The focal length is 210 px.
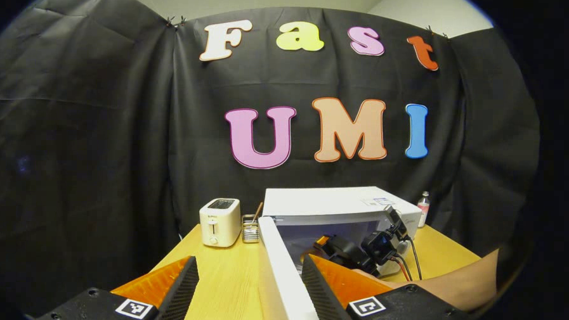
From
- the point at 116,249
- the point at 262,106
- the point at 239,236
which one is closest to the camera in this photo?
the point at 116,249

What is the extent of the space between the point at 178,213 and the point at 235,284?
58.5cm

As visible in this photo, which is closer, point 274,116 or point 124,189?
point 124,189

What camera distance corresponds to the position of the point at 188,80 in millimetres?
820

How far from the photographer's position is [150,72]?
674 mm

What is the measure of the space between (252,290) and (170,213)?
0.64 m

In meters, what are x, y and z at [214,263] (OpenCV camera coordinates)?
(-0.206, 0.364, 0.523)

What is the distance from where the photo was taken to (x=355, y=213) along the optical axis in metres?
0.41

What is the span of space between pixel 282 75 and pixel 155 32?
685mm

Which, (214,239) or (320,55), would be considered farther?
(320,55)

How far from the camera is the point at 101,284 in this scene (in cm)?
32.0

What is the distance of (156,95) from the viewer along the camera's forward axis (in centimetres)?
72.5

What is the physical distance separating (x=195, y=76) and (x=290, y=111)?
496mm

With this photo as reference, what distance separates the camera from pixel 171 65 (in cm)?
79.9

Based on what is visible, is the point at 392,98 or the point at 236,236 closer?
the point at 236,236

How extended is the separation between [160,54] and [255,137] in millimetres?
672

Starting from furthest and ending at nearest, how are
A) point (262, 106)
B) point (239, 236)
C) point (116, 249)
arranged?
point (262, 106) → point (239, 236) → point (116, 249)

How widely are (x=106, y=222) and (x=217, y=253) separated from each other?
1.313ft

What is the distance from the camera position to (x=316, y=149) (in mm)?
842

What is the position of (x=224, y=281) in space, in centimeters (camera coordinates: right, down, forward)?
(-14.6, 37.3, 43.7)

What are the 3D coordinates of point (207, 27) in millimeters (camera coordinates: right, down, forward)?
(-370, -829, 817)

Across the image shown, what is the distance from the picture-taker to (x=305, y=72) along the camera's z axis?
0.83 m

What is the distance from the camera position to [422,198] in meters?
0.72
